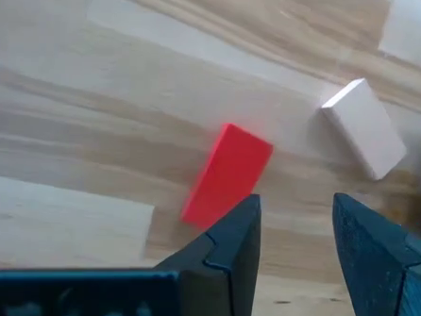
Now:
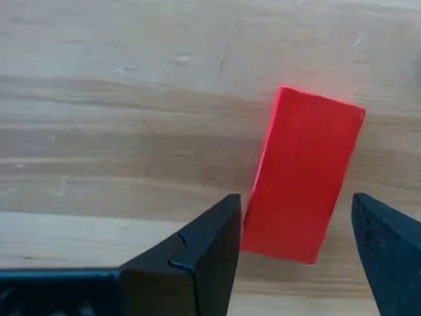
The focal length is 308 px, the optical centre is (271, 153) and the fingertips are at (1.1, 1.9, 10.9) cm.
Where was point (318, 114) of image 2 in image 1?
[247, 144]
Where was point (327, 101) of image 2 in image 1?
[253, 137]
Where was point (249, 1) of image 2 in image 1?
[215, 69]
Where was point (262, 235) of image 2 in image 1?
[198, 212]
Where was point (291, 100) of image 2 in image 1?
[233, 133]
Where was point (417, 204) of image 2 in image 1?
[298, 210]
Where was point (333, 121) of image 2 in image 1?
[256, 150]
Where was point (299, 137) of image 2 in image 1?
[234, 156]
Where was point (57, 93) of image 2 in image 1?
[71, 98]
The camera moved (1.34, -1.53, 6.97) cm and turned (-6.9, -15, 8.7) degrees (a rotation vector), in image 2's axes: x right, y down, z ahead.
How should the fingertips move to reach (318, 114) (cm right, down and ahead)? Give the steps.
Match in image 1: (247, 144)
Lens distortion: small, but there's too little parallax to triangulate reliably
Estimated depth ≈ 10.2 cm
Right of the camera = (x - centre x) × depth / focal length = (318 - 271) × 10.2 / 308 = 1.6 cm
Down from the camera = (y - centre y) × depth / focal length = (114 - 153) × 10.2 / 308 = -1.3 cm
From the fingertips = (right, down, depth) - fingertips = (1.6, -1.3, 10.2) - (1.1, 1.9, 10.9) = (0.5, -3.2, -0.7) cm
Between the fingers? no
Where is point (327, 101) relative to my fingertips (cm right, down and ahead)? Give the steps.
Match in image 1: (253, 137)
Lens distortion: small
Corrected for the turn = (253, 137) rotated by (6.9, 15, -8.7) degrees = (329, 95)
Shift in y = 95 - 101 = -6 px, too small to triangulate
Estimated depth ≈ 10.1 cm
Right of the camera = (x - centre x) × depth / focal length = (327 - 271) × 10.1 / 308 = 1.8 cm
Down from the camera = (y - centre y) × depth / focal length = (101 - 153) × 10.1 / 308 = -1.7 cm
From the fingertips = (right, down, depth) - fingertips = (1.8, -1.7, 10.1) - (1.1, 1.9, 10.9) = (0.7, -3.6, -0.8) cm
Between the fingers? no
